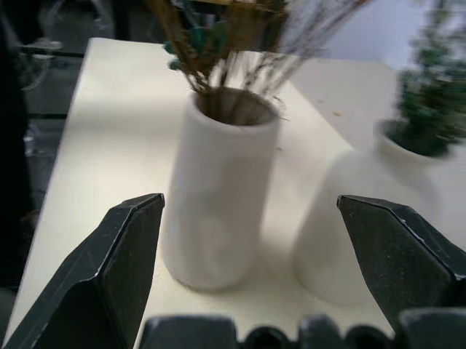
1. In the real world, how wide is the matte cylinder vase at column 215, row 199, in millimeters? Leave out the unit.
65
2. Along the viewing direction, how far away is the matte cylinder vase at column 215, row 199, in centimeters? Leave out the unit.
17.6
